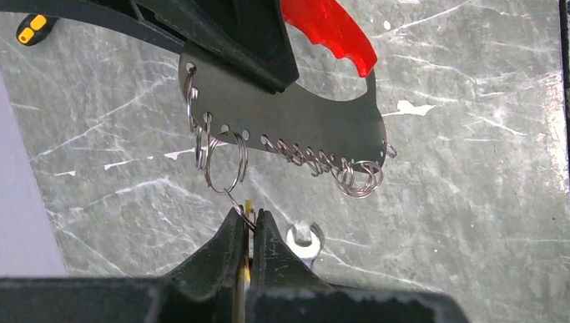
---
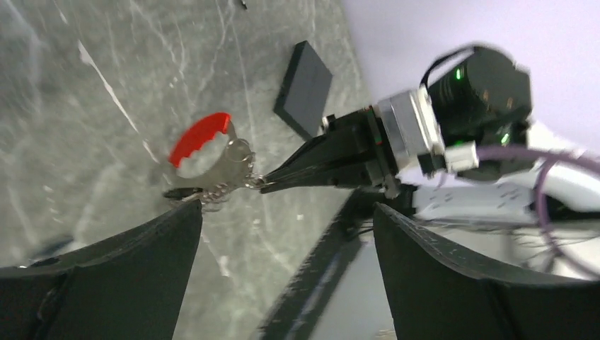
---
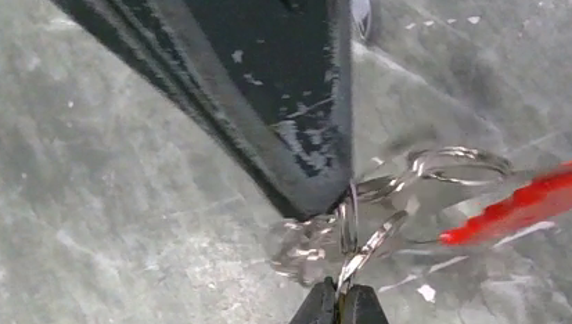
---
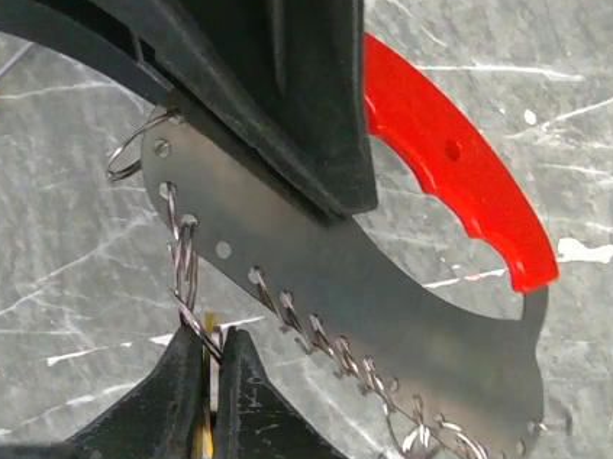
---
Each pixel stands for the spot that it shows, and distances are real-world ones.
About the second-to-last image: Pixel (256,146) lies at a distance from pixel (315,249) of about 177 millimeters.
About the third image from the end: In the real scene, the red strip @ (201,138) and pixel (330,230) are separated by 350 millimeters, point to point.
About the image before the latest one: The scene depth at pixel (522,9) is 273 millimeters.
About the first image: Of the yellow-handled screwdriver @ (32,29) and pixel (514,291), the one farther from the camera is the yellow-handled screwdriver @ (32,29).
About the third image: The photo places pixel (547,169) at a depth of 253 millimeters.
